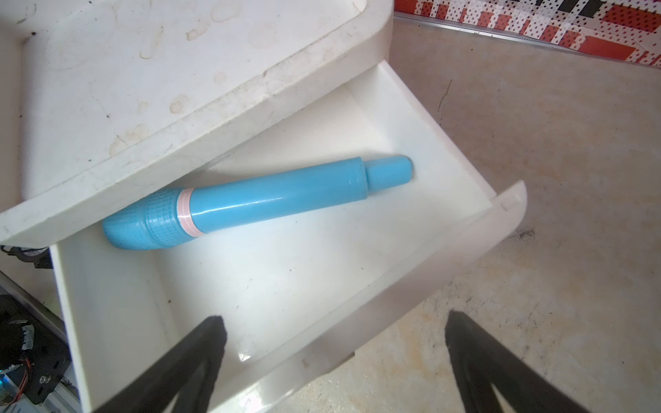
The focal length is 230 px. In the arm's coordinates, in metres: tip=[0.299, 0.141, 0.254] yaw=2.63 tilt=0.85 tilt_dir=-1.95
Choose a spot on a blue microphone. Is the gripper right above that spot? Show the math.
Blue microphone: pixel (257, 200)
Going straight down, the gripper lands at: (340, 328)
Gap right in the image ≈ -0.065 m
Gap up in the image ≈ 0.077 m
Image right, in the arm's axes = (cos(yaw), sin(yaw)) = (cos(2.63), sin(2.63)) = (-0.872, 0.490)
Image up, in the arm's axes = (-sin(yaw), cos(yaw)) = (-0.490, -0.872)
Move = gap right · image right + gap up · image up = -0.065 · (-0.872, 0.490) + 0.077 · (-0.490, -0.872) = (0.019, -0.099) m
Target = tip + move = (0.299, 0.141) + (0.019, -0.099) = (0.318, 0.042) m
Distance to move = √(0.019² + (-0.099)²) = 0.101 m
Lined up (within 0.02 m)? 0.101 ≥ 0.02, so no
